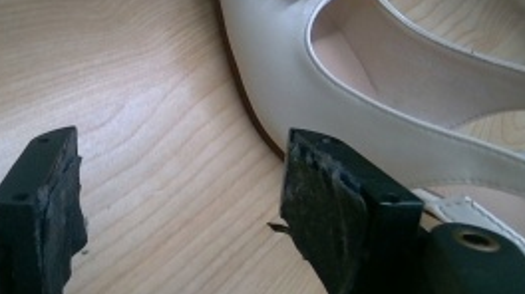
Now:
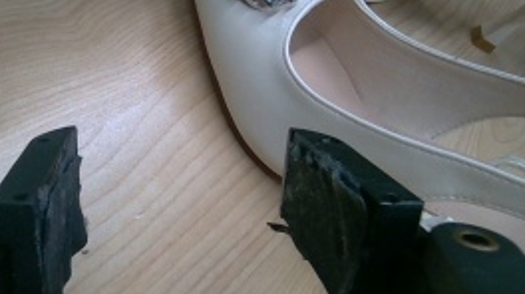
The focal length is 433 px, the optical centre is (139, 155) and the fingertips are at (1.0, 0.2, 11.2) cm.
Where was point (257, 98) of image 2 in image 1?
[277, 83]
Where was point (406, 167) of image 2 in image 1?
[425, 152]
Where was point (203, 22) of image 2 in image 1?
[225, 9]
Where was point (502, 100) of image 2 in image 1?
[518, 93]
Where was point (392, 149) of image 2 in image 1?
[412, 135]
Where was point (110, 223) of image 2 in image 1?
[128, 198]
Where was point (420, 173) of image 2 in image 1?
[438, 158]
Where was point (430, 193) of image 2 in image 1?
[447, 177]
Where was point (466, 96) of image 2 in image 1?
[482, 89]
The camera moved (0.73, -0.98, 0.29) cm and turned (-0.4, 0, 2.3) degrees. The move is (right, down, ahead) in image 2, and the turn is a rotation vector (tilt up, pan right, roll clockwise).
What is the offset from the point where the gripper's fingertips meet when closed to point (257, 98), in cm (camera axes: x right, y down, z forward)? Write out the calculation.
Match in image 1: (277, 83)
Lens distortion: small
Corrected for the turn = (277, 83) rotated by (0.4, 0, -2.3) degrees = (274, 74)
Parallax in y = 74 - 98 = -24 px
Pixels from centre = 74 - 155 = -81 px
Depth = (focal length · move down - pixels from centre · move ahead) / parallax = (433 · (-0.98) - (-81) · 0.29) / (-24) = (-424.34 - (-23.49)) / (-24) = -400.85 / (-24) = 16.7 cm
Right of the camera = (x - centre x) · depth / focal length = (257 - 139) · 16.7 / 433 = 4.6 cm
Down from the camera = (y - centre y) · depth / focal length = (98 - 155) · 16.7 / 433 = -2.2 cm
From the fingertips = (right, down, depth) - fingertips = (4.6, -2.2, 16.7) - (1.0, 0.2, 11.2) = (3.6, -2.4, 5.5) cm
Between the fingers? no
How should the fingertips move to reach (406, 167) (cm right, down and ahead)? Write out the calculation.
Match in image 1: (425, 152)
Lens distortion: small
Corrected for the turn = (425, 152) rotated by (0.4, 0, -2.3) degrees = (425, 137)
Parallax in y = 137 - 167 = -30 px
Pixels from centre = 137 - 155 = -18 px
Depth = (focal length · move down - pixels from centre · move ahead) / parallax = (433 · (-0.98) - (-18) · 0.29) / (-30) = (-424.34 - (-5.22)) / (-30) = -419.12 / (-30) = 14.0 cm
Right of the camera = (x - centre x) · depth / focal length = (406 - 139) · 14.0 / 433 = 8.6 cm
Down from the camera = (y - centre y) · depth / focal length = (167 - 155) · 14.0 / 433 = 0.4 cm
From the fingertips = (right, down, depth) - fingertips = (8.6, 0.4, 14.0) - (1.0, 0.2, 11.2) = (7.6, 0.2, 2.8) cm
Between the fingers? no
